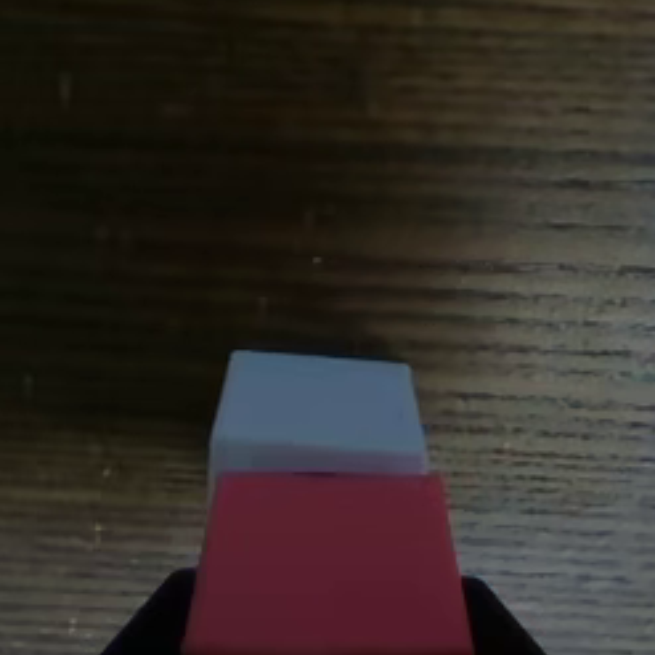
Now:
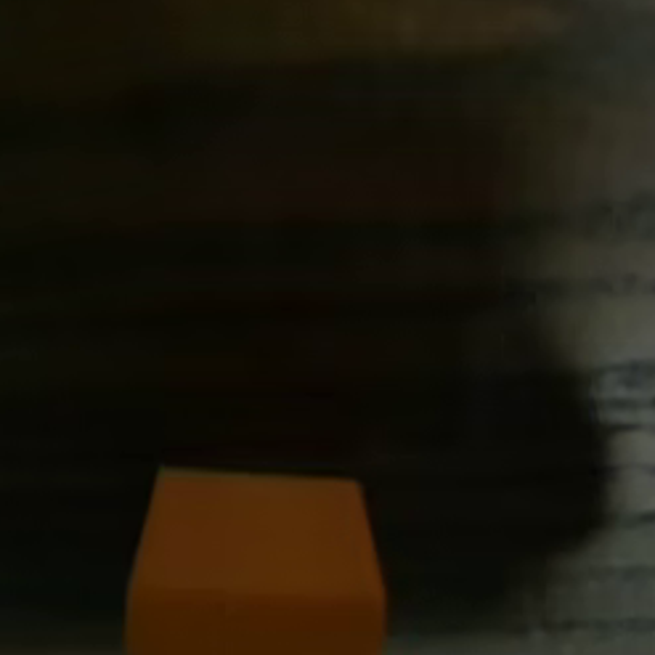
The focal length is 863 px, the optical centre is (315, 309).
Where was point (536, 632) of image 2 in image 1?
out of view
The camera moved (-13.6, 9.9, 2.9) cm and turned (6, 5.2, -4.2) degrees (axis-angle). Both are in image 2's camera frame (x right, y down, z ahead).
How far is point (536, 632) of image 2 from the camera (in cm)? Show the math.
Match in image 1: out of view, so can't triangulate
Estimated depth ~ 11.7 cm
